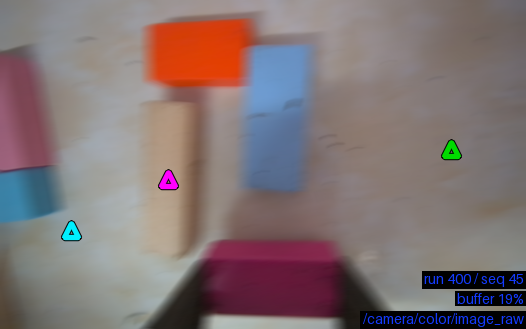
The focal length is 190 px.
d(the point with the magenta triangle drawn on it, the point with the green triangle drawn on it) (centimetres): 13.9
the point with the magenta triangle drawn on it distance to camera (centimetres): 9.9
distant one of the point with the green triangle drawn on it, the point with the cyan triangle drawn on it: point with the cyan triangle drawn on it
